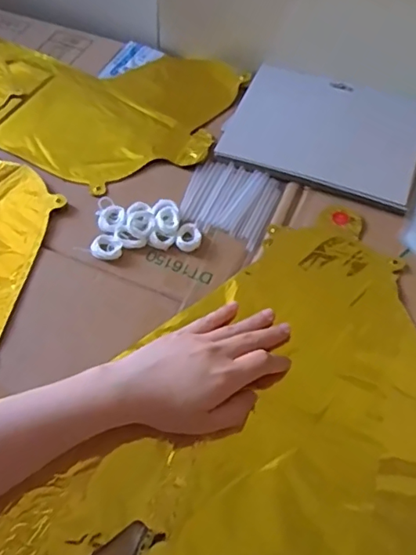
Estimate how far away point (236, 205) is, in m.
0.526
